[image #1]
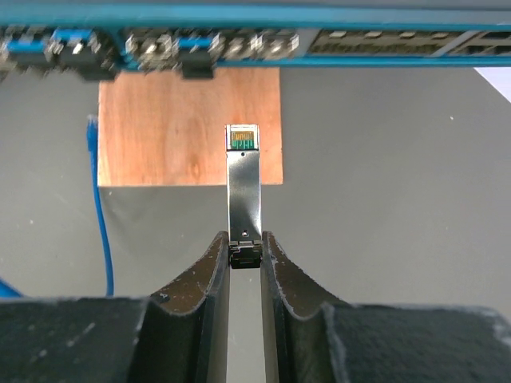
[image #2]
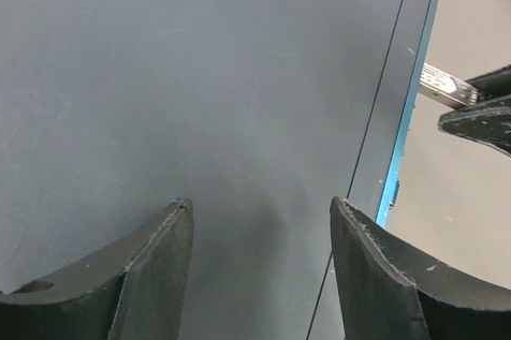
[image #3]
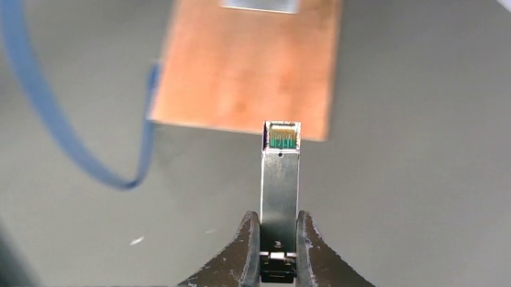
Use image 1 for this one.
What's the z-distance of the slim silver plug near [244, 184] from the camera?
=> Roughly 0.127 meters.
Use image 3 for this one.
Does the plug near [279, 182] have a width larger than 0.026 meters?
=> No.
